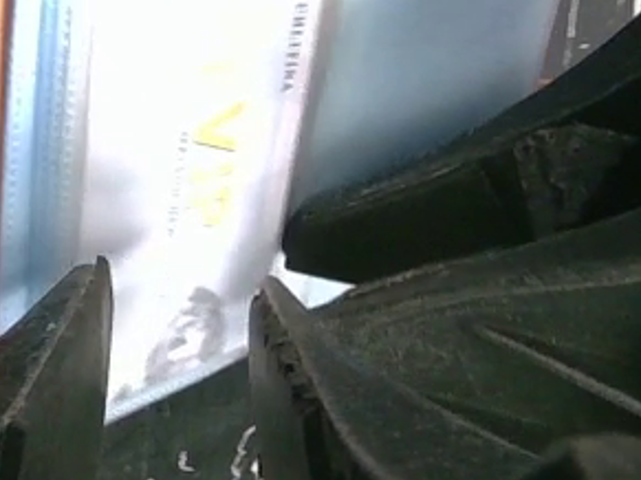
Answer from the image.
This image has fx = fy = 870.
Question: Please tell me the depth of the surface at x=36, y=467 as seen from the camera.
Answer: 8.1 cm

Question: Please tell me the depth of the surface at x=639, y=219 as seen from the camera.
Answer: 16.1 cm

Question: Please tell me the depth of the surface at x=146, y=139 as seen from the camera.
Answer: 14.9 cm

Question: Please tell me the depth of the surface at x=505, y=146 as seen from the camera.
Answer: 18.8 cm

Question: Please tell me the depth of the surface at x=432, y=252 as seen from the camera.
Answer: 20.3 cm

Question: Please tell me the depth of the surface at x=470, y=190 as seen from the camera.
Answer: 19.3 cm

